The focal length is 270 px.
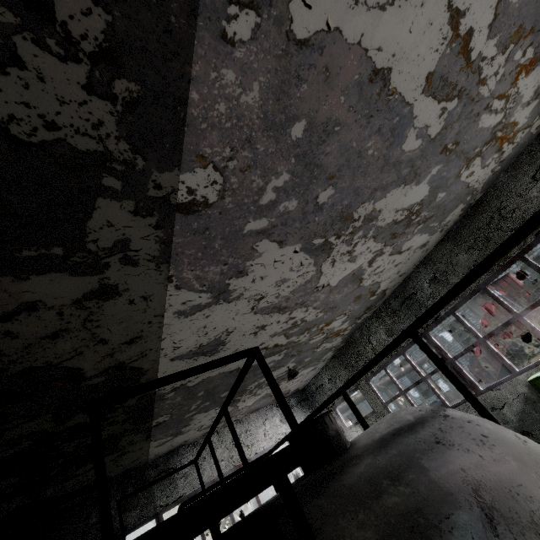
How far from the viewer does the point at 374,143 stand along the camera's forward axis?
4.35m

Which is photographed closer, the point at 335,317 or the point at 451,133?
the point at 451,133

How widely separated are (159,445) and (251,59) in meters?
12.9

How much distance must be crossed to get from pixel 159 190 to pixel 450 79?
184 inches

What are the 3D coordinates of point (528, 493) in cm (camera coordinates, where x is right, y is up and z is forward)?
(224, -194, 234)

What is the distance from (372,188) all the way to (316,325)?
217 inches

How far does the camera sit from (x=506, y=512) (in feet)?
7.18

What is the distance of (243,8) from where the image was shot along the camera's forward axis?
2.37 metres

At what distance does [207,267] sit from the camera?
457 centimetres

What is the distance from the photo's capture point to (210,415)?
1120cm

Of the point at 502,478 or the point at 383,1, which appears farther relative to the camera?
the point at 383,1

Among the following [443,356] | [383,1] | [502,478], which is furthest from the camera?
[443,356]

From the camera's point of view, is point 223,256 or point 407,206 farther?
point 407,206

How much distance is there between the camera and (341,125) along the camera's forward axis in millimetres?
3789

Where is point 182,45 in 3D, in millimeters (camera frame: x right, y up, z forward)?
(-764, 1959, 2361)

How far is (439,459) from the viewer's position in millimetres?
2695

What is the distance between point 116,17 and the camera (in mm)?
2055

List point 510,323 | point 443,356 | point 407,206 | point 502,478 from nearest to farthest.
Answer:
1. point 502,478
2. point 407,206
3. point 510,323
4. point 443,356

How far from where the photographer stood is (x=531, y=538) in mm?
2029

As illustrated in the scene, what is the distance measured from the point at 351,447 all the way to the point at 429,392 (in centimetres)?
4294

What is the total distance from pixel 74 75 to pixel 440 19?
4.17m

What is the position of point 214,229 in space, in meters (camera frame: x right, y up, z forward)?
(-0.83, 0.61, 4.04)

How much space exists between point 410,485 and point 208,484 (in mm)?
13028
